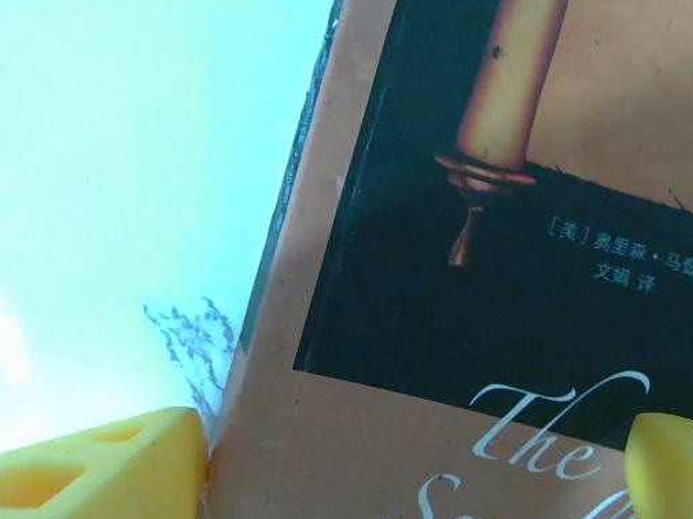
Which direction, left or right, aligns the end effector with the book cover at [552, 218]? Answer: right
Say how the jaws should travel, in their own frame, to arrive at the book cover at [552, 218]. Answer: right 2.3 cm; up 3.5 cm; forward 1.8 cm
